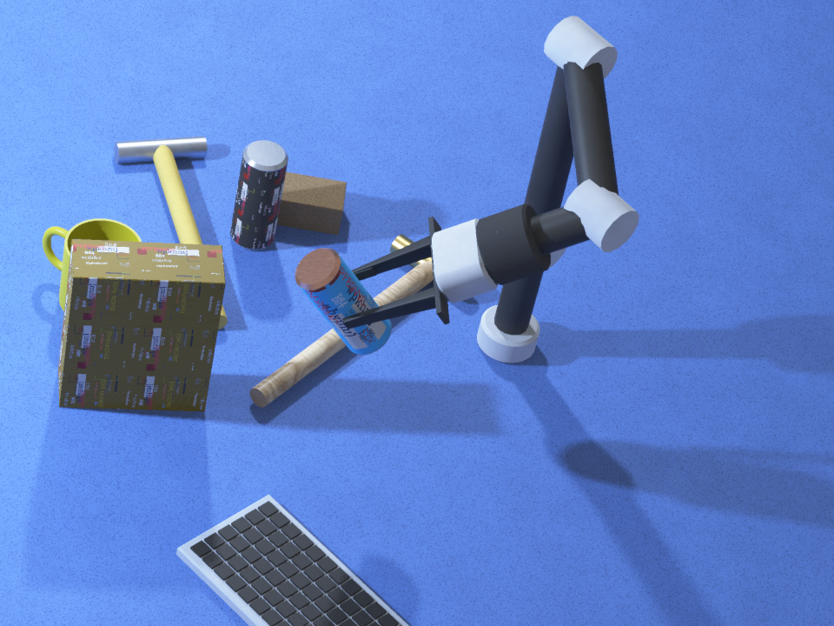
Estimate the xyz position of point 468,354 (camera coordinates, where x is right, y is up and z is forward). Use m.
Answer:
(0.060, -0.048, 3.093)

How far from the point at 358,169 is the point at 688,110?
0.479m

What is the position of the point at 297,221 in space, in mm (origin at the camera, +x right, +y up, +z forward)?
(-143, 110, 3188)

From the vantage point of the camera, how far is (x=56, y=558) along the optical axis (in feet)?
9.099

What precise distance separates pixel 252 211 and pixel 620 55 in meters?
0.676

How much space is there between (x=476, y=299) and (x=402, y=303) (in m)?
0.411

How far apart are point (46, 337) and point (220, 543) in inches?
14.13

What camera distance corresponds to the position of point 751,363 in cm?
316.2

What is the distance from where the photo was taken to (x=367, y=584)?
281.9cm

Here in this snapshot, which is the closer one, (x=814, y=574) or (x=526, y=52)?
(x=814, y=574)

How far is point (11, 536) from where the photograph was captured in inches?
109.64

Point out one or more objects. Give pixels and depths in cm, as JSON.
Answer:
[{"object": "hammer", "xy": [170, 179], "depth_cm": 318.4}, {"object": "can", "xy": [340, 299], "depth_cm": 276.7}]

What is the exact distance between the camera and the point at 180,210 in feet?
10.328

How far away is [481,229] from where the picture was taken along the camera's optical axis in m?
2.732

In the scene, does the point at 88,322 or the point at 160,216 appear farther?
the point at 160,216

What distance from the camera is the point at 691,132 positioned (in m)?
3.454

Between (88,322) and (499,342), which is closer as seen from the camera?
(88,322)

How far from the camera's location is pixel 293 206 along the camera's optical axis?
3.172 meters
